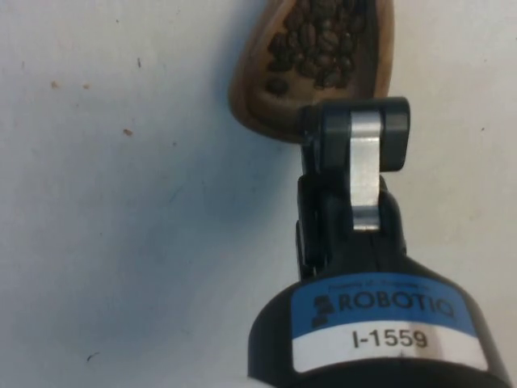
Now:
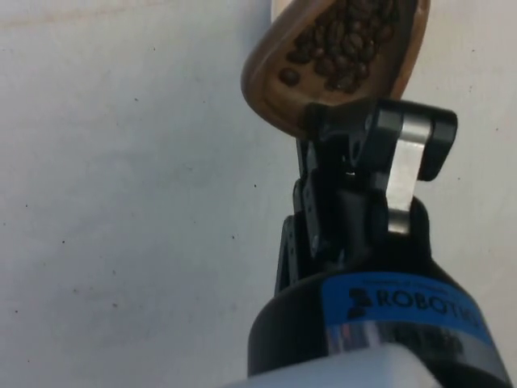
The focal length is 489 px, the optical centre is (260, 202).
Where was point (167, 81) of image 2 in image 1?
out of view
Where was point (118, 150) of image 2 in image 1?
out of view
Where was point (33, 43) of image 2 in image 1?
out of view
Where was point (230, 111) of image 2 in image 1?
out of view
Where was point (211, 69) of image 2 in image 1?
out of view
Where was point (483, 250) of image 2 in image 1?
out of view
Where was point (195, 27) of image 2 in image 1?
out of view
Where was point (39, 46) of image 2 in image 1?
out of view
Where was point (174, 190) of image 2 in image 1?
out of view
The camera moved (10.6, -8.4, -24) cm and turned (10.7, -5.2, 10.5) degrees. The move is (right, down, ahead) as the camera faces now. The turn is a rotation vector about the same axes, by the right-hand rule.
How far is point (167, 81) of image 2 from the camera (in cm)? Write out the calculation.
Same point in image 1: out of view, so can't triangulate
Depth: about 43.5 cm
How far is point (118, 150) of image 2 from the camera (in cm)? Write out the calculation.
Same point in image 1: out of view, so can't triangulate
Depth: about 45.8 cm
